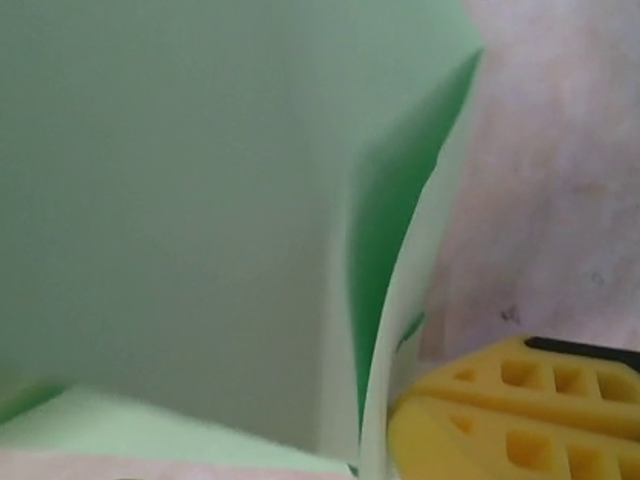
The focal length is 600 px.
Please estimate how far the spot at x=422, y=297 lies from the spot at x=205, y=31. Answer in centimeters. 8.9 centimeters
How far is the spot at x=205, y=31 from me, looking through this camera (centimeters)? 9.6 centimeters
Out of the spot at x=353, y=162 and the spot at x=107, y=181, which is closer in? The spot at x=107, y=181
